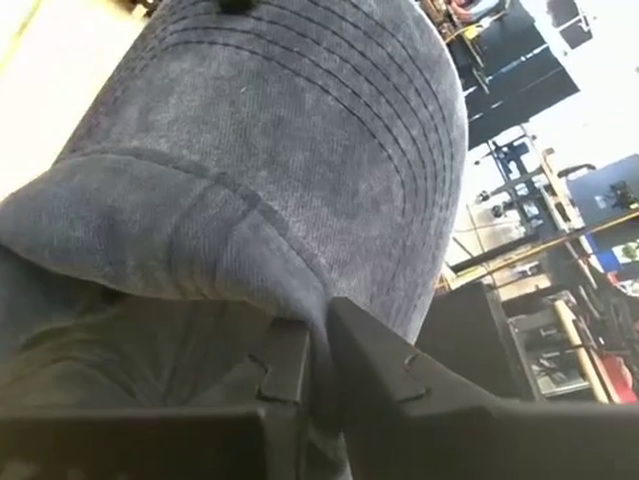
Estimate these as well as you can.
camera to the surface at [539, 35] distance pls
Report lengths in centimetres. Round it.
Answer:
Depth: 379 centimetres.
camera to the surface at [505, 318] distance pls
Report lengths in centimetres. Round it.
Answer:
Depth: 236 centimetres.
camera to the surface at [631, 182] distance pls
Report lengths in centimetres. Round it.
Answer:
Depth: 281 centimetres.
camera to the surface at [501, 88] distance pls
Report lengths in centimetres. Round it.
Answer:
Depth: 392 centimetres.
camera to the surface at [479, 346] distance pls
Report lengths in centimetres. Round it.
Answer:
Depth: 220 centimetres.
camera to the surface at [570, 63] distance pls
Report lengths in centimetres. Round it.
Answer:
Depth: 359 centimetres.
